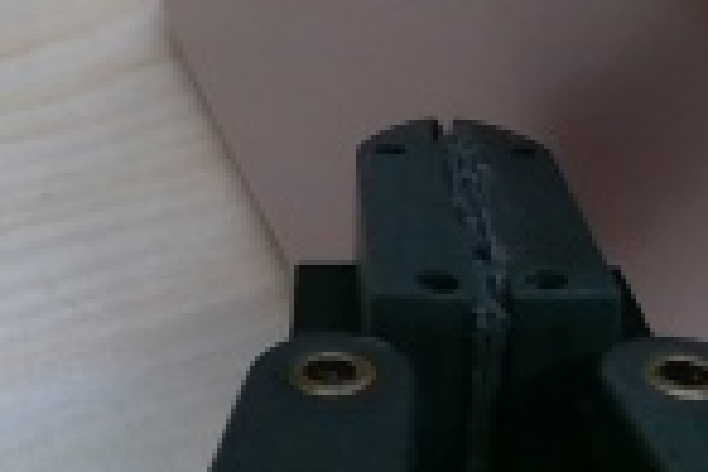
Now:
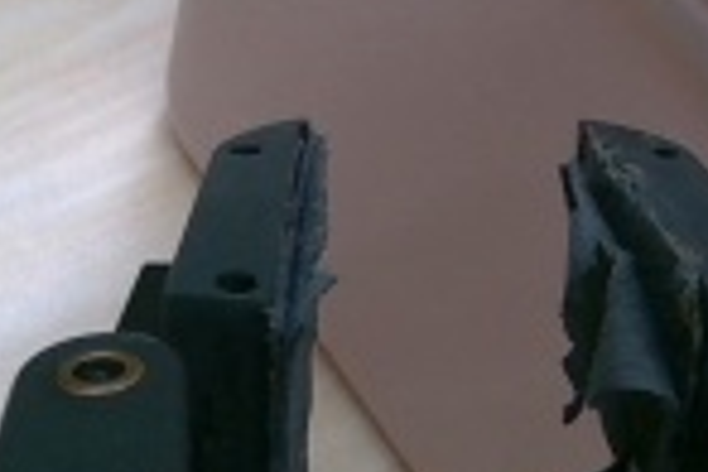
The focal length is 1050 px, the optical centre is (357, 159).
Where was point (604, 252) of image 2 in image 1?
on the gripper
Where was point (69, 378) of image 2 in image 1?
on the gripper
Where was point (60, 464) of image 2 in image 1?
on the gripper
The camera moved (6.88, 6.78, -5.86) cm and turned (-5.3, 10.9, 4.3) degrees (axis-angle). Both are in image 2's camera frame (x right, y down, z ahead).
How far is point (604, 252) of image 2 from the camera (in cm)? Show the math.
Match in image 1: it moves with the camera, so can't triangulate
Depth by eye: about 9.1 cm
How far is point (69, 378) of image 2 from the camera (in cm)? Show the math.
Match in image 1: it moves with the camera, so can't triangulate
Depth by eye: about 7.1 cm
